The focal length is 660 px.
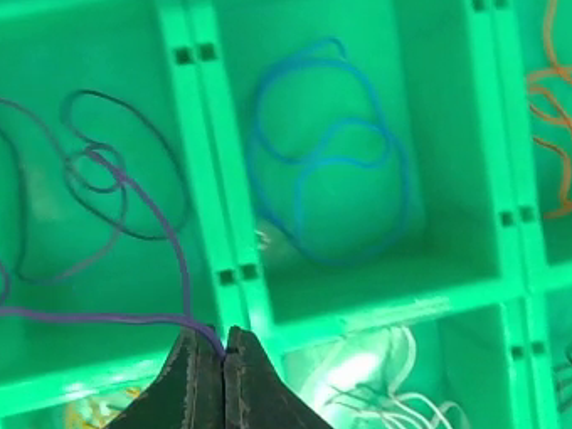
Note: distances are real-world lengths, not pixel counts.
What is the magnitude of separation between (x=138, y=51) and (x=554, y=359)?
287mm

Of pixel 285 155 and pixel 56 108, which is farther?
pixel 285 155

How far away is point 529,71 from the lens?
365mm

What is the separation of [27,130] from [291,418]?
0.896 ft

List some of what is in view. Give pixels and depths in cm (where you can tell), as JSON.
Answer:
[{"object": "green tray", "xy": [202, 175], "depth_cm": 26.1}, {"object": "purple cable", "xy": [58, 217]}]

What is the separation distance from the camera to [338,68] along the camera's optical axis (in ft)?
1.141

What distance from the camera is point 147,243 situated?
33.5 cm

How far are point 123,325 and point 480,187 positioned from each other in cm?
17.3

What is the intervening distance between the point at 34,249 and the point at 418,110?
207 millimetres

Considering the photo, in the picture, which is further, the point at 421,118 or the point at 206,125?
the point at 421,118

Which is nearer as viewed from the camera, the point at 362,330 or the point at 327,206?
the point at 362,330

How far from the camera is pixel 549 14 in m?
0.364

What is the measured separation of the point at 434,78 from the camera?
318 mm

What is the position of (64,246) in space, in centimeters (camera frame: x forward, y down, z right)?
(32.9, 1.6, -11.3)

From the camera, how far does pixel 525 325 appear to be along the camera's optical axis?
0.299 metres

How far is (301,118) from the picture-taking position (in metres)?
0.347

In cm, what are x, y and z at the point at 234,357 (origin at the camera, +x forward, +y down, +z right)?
(11.8, 2.6, -0.9)

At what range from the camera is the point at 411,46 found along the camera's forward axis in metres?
0.337
